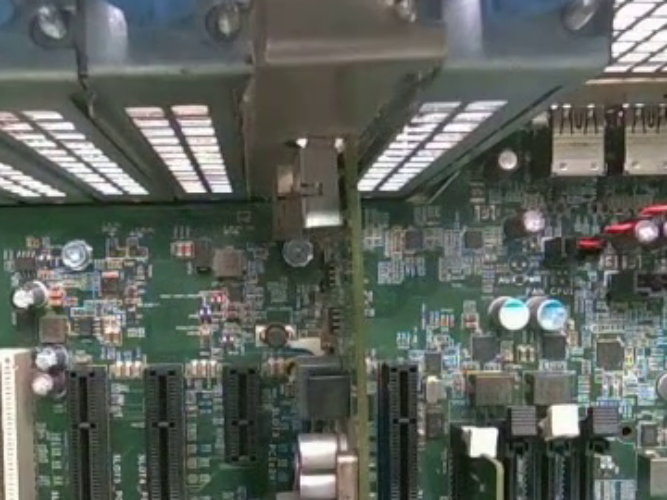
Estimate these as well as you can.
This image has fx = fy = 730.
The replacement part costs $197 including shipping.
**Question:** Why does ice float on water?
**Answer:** Ice floats because it is less dense than liquid water.

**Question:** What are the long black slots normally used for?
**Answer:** Plugging in expansion cards

**Question:** Which of the spot at column 80, row 26 and the green motherboard located at column 197, row 310 is at the front, depth-wise? Use a full sentence.
**Answer:** The spot at column 80, row 26 and the green motherboard located at column 197, row 310 differ in depth, and the closer of them is the spot at column 80, row 26.

**Question:** How far off is the green motherboard located at column 197, row 310 from the spot at column 480, row 134? Round it. Use a full sentence.
**Answer:** The real-world distance between the spot at column 480, row 134 and the green motherboard located at column 197, row 310 is approximately 4 in.

**Question:** Camera-to-spot at column 375, row 167 range? Round it. Use a full sentence.
**Answer:** Along the camera's viewing axis, the spot at column 375, row 167 is 6 in out.

**Question:** By what amount is the spot at column 162, row 495 deeper than the spot at column 347, row 47? Round it. Use a full sentence.
**Answer:** The difference in camera distance, the spot at column 162, row 495 minus the spot at column 347, row 47, is 4 in.

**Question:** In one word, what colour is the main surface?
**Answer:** Green

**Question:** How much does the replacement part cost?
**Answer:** It costs $197.

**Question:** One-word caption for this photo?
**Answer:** Motherboard

